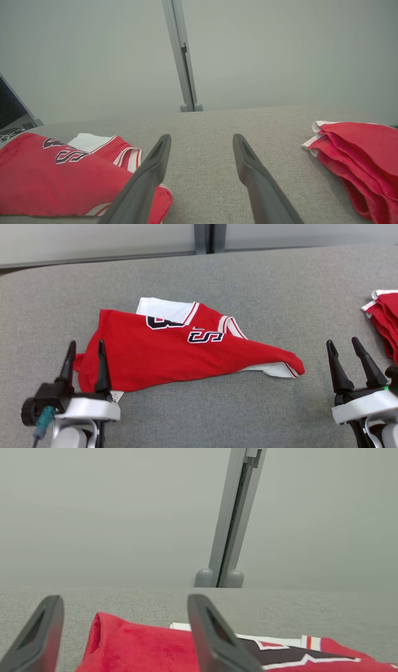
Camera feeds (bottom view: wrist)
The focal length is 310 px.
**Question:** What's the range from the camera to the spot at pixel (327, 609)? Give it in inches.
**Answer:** It's roughly 15.9 inches from the lens.

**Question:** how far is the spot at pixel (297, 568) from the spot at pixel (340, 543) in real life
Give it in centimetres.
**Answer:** roughly 10.7 centimetres

